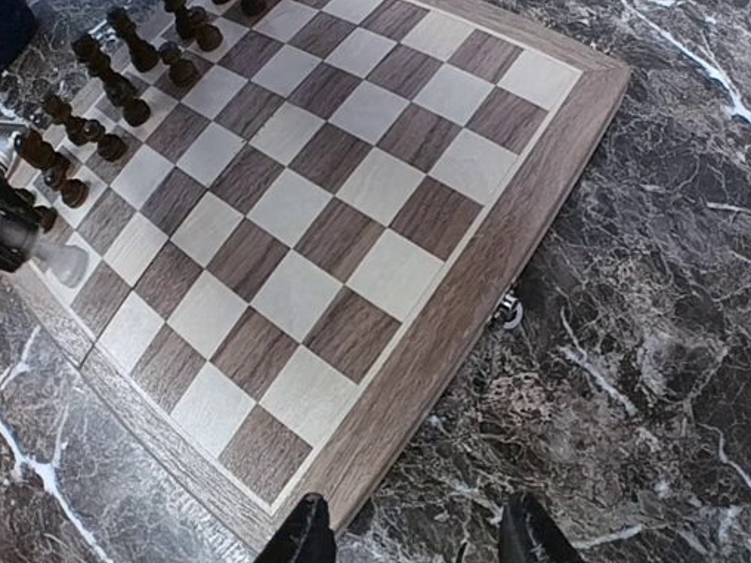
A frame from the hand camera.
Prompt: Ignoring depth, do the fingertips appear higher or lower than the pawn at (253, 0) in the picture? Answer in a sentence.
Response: The fingertips are lower in the picture.

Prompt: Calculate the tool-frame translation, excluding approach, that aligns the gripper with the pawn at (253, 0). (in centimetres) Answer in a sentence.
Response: The gripper should go 9.8 centimetres to the left and 11.2 centimetres up.

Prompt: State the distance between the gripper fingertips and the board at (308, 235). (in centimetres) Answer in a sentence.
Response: From the fingertips, the distance to the board at (308, 235) comes to 14.9 centimetres.

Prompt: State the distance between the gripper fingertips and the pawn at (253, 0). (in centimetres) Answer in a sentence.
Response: From the fingertips, the distance to the pawn at (253, 0) comes to 28.7 centimetres.

